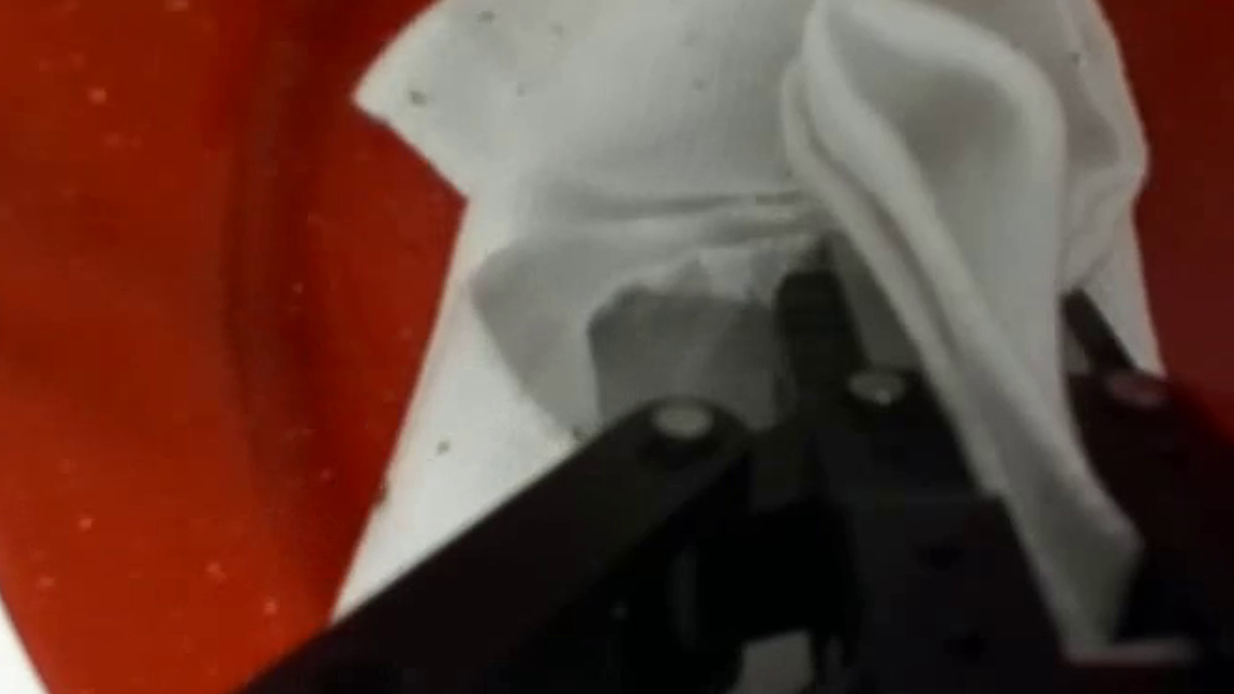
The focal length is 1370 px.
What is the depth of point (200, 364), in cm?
17.4
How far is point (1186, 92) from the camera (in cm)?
17.4
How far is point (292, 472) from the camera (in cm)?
18.1
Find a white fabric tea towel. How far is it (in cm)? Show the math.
Location: (770, 51)
Opposite edges: (369, 76), (1128, 93)
Apparent size = √((1128 - 369)² + (93 - 76)²) = 759 px
True size ≈ 8.8 cm
Distance = focal length × true size / apparent size = 1370 × 8.8 / 759 = 15.9 cm
